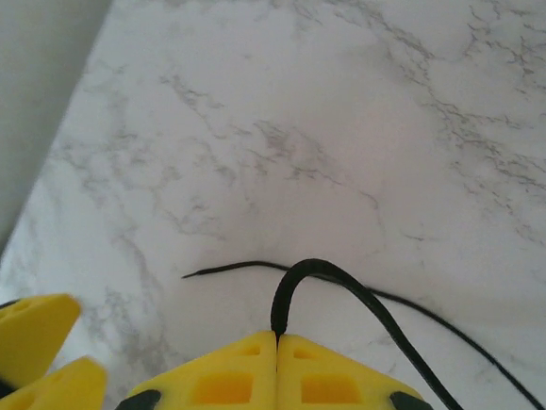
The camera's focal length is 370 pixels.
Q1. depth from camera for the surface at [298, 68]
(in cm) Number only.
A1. 31.6

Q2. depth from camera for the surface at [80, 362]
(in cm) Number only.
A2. 15.8

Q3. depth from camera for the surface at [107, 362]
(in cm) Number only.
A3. 37.3

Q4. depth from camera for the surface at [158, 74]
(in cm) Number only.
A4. 40.0

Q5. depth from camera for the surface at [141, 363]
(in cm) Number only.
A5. 35.1

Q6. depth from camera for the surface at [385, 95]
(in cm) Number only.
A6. 27.5

